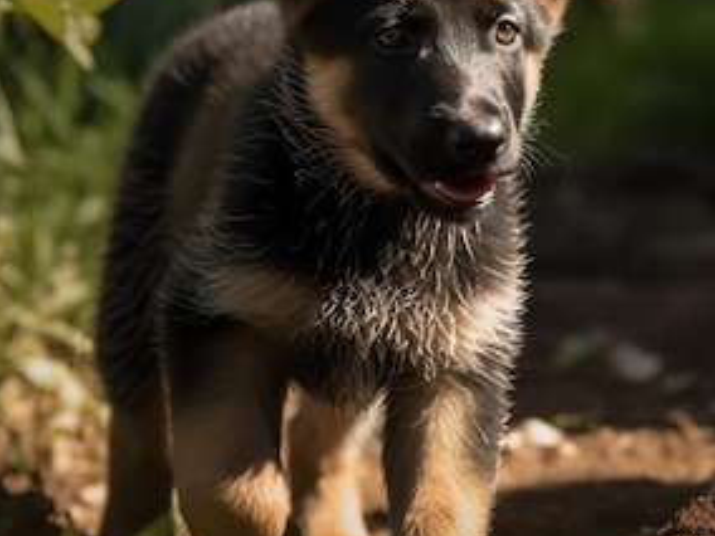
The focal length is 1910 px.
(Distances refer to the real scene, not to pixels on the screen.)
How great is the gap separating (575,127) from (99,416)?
534cm

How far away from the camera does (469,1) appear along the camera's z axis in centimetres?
367

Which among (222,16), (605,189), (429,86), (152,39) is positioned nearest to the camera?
(429,86)

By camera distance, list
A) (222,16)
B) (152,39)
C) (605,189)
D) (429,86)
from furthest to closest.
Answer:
1. (605,189)
2. (152,39)
3. (222,16)
4. (429,86)

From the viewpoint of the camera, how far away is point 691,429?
499cm

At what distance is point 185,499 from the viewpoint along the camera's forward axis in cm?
363

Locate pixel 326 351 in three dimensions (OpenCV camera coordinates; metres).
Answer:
(-0.06, 0.16, 3.70)

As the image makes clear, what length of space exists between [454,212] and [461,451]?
1.54 ft

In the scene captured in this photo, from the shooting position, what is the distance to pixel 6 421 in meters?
5.00

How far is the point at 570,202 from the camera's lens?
8.70 m

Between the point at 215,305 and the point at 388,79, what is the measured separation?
54 cm

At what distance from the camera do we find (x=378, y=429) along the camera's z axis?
4.74 metres

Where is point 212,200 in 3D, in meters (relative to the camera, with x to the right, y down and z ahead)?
(-0.29, -0.14, 3.88)

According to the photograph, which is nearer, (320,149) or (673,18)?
(320,149)

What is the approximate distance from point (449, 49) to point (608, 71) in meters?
6.66

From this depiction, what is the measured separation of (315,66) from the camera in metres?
3.78

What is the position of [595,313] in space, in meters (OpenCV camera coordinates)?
(0.82, 0.16, 6.54)

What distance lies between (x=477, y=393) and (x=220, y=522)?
21.6 inches

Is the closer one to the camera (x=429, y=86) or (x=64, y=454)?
(x=429, y=86)

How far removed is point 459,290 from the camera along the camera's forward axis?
12.1ft

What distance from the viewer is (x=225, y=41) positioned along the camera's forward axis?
473cm

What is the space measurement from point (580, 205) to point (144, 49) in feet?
7.50

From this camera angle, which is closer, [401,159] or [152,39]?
[401,159]
